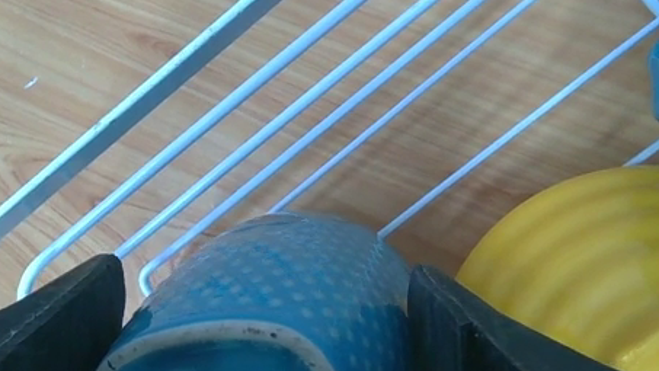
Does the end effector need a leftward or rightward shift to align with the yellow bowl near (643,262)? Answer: right
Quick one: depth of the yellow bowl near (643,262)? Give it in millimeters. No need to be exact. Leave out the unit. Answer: 160
